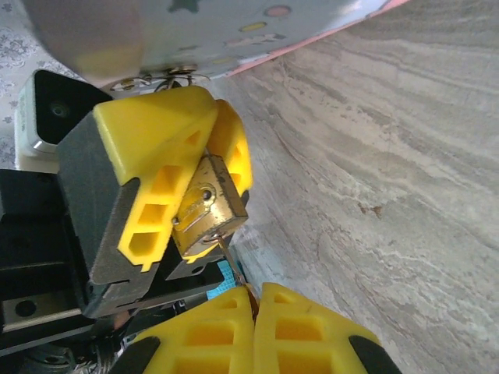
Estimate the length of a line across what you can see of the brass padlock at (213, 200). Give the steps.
Real span ≈ 2.5 cm
Opposite edges: (174, 219), (236, 190)
Span in pixels = √((236 - 174)² + (219 - 190)²) = 68 px
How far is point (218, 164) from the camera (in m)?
0.10
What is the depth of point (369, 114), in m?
0.10
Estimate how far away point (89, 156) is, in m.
0.10
